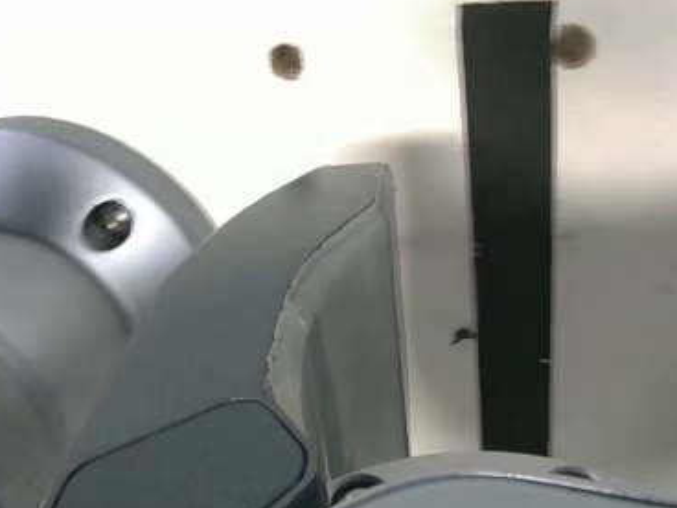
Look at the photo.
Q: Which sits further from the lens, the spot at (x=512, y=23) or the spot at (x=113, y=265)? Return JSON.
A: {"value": "spot at (x=113, y=265)"}
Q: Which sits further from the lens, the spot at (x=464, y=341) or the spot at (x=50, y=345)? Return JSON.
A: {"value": "spot at (x=464, y=341)"}
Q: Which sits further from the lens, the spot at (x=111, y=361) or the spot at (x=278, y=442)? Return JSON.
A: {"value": "spot at (x=111, y=361)"}
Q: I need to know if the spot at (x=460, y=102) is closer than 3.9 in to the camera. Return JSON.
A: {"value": false}
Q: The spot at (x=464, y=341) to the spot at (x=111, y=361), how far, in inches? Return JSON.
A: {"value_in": 3.6}
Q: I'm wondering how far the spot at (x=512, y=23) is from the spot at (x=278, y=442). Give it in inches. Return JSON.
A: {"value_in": 4.4}
